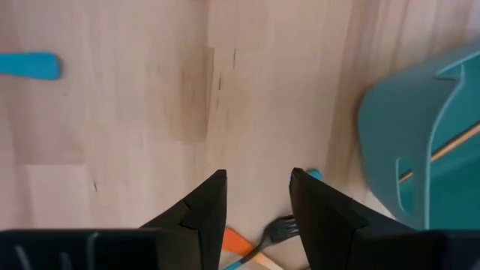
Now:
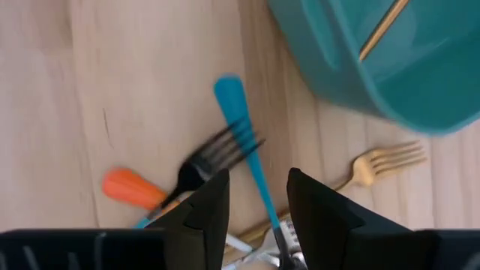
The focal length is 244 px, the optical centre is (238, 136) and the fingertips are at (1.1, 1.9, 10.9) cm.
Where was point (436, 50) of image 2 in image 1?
[469, 161]
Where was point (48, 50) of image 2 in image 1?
[187, 143]
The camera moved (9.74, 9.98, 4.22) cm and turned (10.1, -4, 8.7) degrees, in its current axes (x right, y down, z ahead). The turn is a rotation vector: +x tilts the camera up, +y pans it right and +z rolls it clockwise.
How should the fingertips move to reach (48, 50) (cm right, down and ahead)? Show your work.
In image 1: (187, 143)
Lens distortion: small
With the camera's turn undone = (187, 143) rotated by (-10.1, 4, -8.7) degrees = (208, 193)
Shift in x = 208 - 48 = 160 px
Pixels from centre = 208 - 238 = -30 px
Depth = (focal length × move right - pixels from centre × move ahead) / shift = (244 × 9.74 - (-30) × 4.22) / 160 = (2376.56 - (-126.6)) / 160 = 2503.16 / 160 = 15.6 cm
Right of the camera ≈ -12.3 cm
Down from the camera ≈ -5.6 cm
Offset = (right, down, depth) - fingertips = (-12.3, -5.6, 15.6) - (1.1, 1.9, 10.9) = (-13.4, -7.5, 4.7) cm
If I closed now, would that point be between the fingertips? no
